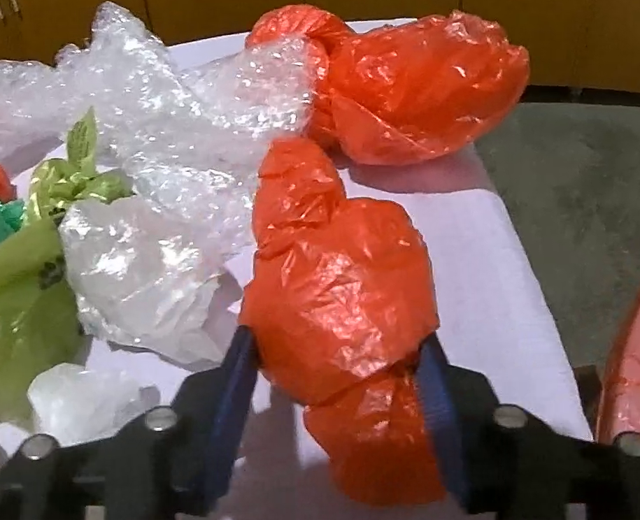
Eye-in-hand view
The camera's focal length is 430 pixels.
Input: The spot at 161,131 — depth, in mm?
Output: approx. 180 mm
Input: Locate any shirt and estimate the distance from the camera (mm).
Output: I can't see the shirt here.
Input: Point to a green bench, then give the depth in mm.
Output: I can't answer that: there isn't a green bench in the photo.
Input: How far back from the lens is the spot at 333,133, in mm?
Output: approx. 188 mm
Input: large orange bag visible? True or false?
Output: true
